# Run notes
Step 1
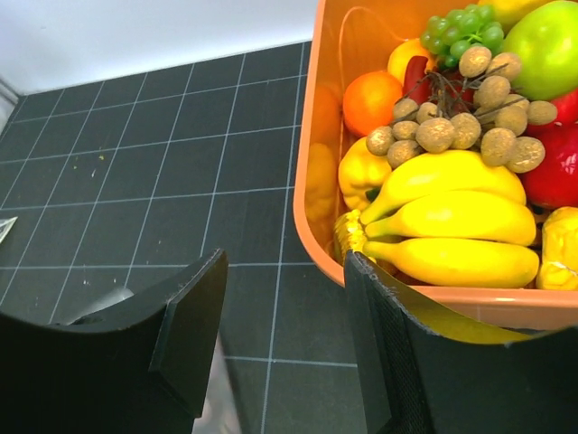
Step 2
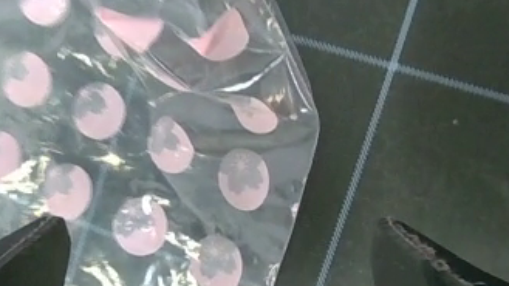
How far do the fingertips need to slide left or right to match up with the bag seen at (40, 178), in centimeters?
left 8.6

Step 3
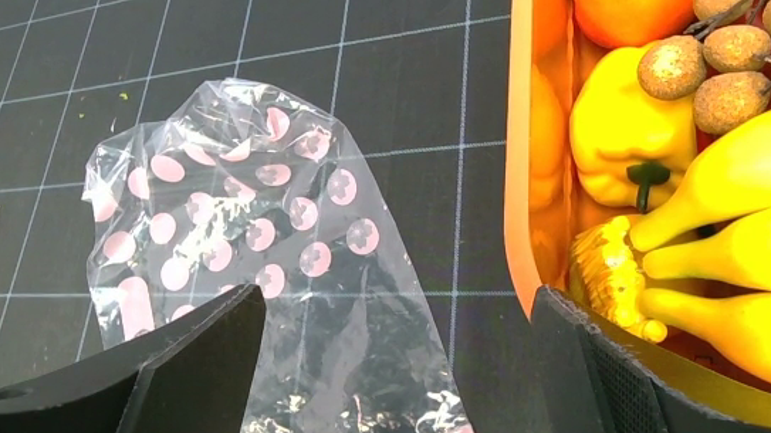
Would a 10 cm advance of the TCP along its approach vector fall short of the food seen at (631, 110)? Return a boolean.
true

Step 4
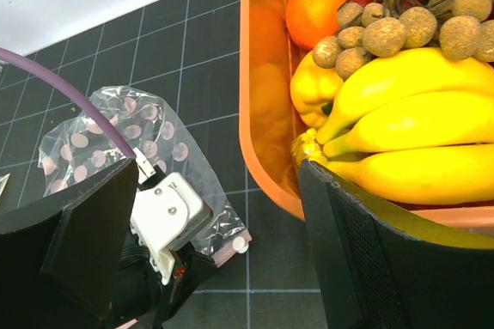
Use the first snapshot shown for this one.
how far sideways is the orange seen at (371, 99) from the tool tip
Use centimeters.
right 8.9

